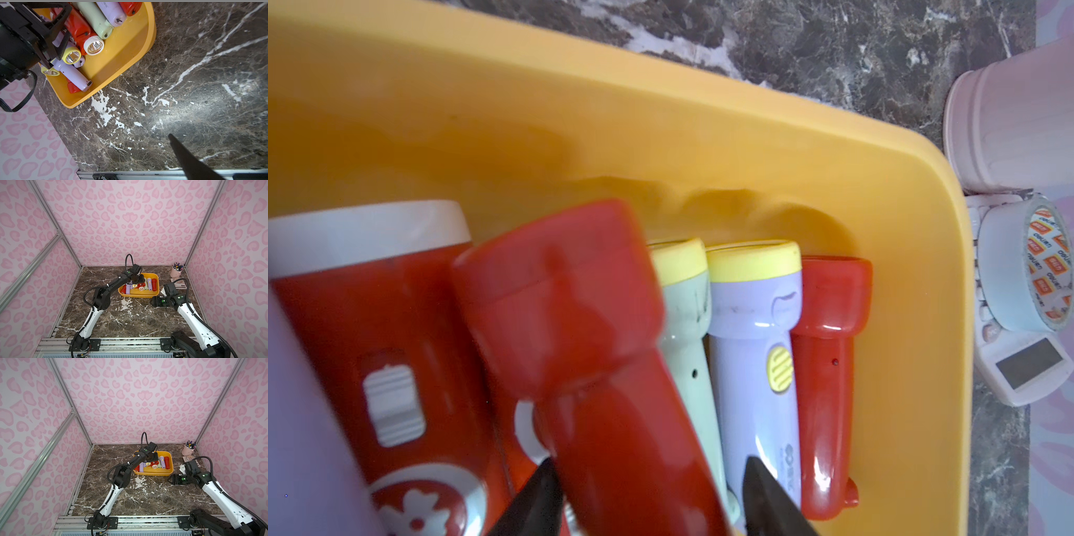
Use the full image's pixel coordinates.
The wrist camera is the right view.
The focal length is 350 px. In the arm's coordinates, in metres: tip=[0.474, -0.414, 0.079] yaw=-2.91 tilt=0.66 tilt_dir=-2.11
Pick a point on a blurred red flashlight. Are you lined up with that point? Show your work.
Blurred red flashlight: pixel (573, 310)
Where the gripper would land if lowered vertically: (653, 472)
Error right in the picture ≈ -0.025 m
Error up in the picture ≈ 0.044 m
Picture right, in the arm's axes = (cos(yaw), sin(yaw)) = (cos(-2.91), sin(-2.91)) = (-0.973, -0.230)
Picture up, in the arm's axes = (-sin(yaw), cos(yaw)) = (0.230, -0.973)
Move = error right · picture right + error up · picture up = -0.025 · (-0.973, -0.230) + 0.044 · (0.230, -0.973) = (0.034, -0.037) m
New position = tip + move = (0.474, -0.414) + (0.034, -0.037) = (0.508, -0.451) m
Distance to move = √(0.034² + (-0.037)²) = 0.050 m
Lined up (within 0.02 m)? 0.050 ≥ 0.02, so no
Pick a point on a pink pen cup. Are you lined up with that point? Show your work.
Pink pen cup: pixel (1056, 126)
Where the gripper would land if lowered vertically: (653, 472)
Error right in the picture ≈ 0.277 m
Error up in the picture ≈ 0.133 m
Picture right, in the arm's axes = (cos(yaw), sin(yaw)) = (cos(-2.91), sin(-2.91)) = (-0.973, -0.230)
Picture up, in the arm's axes = (-sin(yaw), cos(yaw)) = (0.230, -0.973)
Move = error right · picture right + error up · picture up = 0.277 · (-0.973, -0.230) + 0.133 · (0.230, -0.973) = (-0.239, -0.193) m
New position = tip + move = (0.474, -0.414) + (-0.239, -0.193) = (0.235, -0.607) m
Distance to move = √((-0.239)² + (-0.193)²) = 0.307 m
Lined up (within 0.02 m)? 0.307 ≥ 0.02, so no
